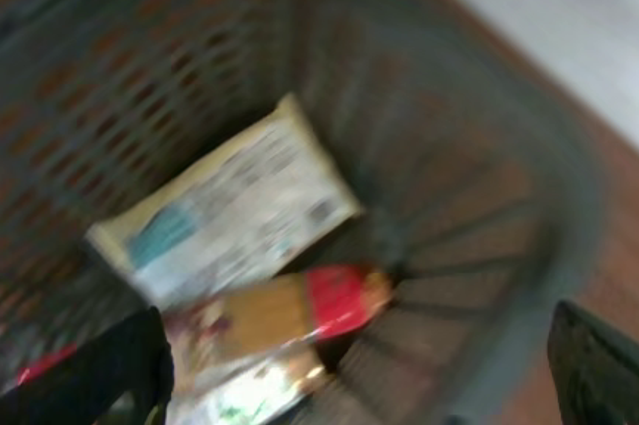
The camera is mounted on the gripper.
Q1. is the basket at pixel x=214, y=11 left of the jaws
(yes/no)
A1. yes

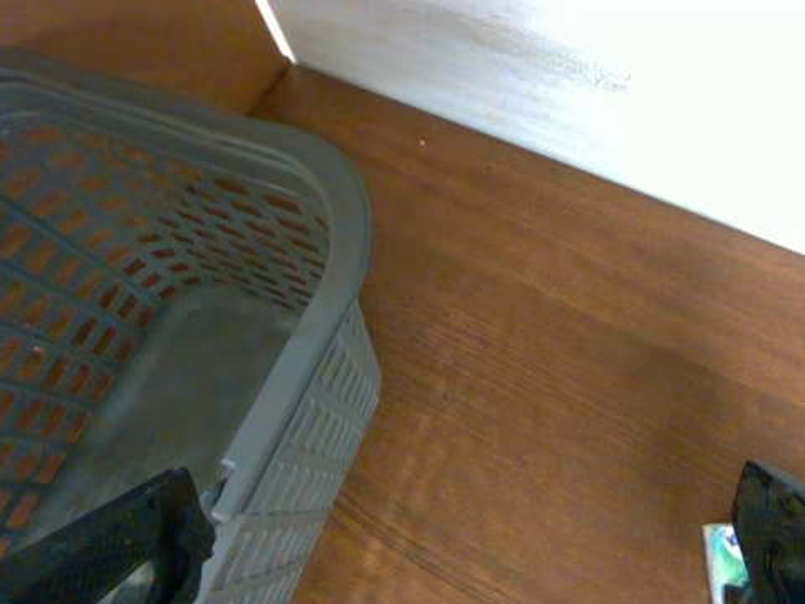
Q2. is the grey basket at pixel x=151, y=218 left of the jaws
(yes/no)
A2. yes

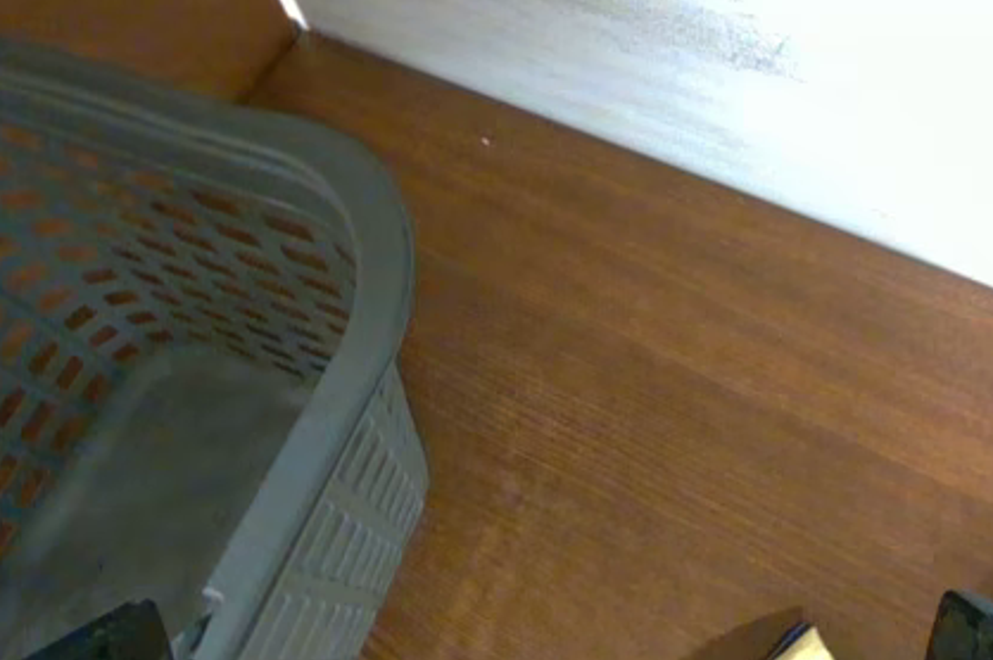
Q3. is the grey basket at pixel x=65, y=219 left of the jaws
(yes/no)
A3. yes

